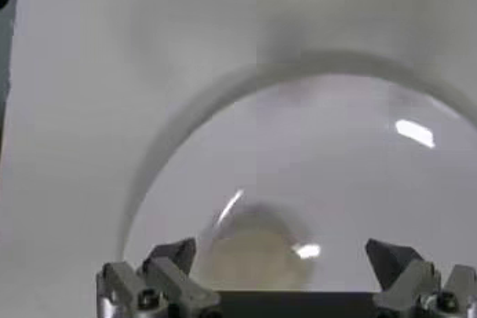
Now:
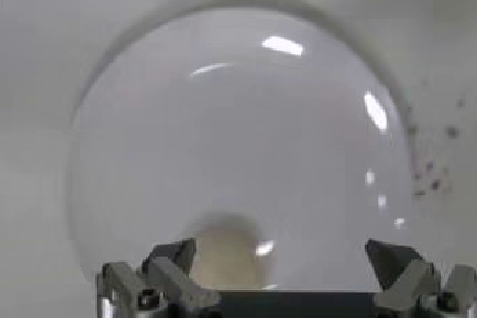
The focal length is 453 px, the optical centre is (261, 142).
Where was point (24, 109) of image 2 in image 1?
[62, 251]
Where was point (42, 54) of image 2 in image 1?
[70, 181]
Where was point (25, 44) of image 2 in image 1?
[49, 174]
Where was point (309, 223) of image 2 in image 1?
hidden
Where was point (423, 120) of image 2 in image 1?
out of view
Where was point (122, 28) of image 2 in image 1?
[156, 130]
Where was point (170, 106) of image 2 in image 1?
[231, 210]
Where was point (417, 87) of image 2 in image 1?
out of view
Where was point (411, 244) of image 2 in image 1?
out of view
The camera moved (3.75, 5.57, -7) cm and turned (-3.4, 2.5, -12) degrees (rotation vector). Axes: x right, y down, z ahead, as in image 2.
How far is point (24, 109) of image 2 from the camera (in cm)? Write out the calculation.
Same point in image 1: (62, 251)
Lens distortion: small
Corrected for the turn = (62, 251) rotated by (3.4, -2.5, 12) degrees = (24, 179)
Shift in y = 179 - 109 = 70 px
Pixels from centre = 179 - 142 = 37 px
Depth = (focal length * move down - pixels from centre * move ahead) / shift = (453 * 5.57 - 37 * (-7)) / 70 = (2523.21 - (-259)) / 70 = 2782.21 / 70 = 39.7 cm
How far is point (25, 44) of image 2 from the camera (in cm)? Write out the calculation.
Same point in image 1: (49, 174)
Lens distortion: small
Corrected for the turn = (49, 174) rotated by (3.4, -2.5, 12) degrees = (25, 100)
Shift in y = 100 - 44 = 56 px
Pixels from centre = 100 - 142 = -42 px
Depth = (focal length * move down - pixels from centre * move ahead) / shift = (453 * 5.57 - (-42) * (-7)) / 56 = (2523.21 - 294) / 56 = 2229.21 / 56 = 39.8 cm
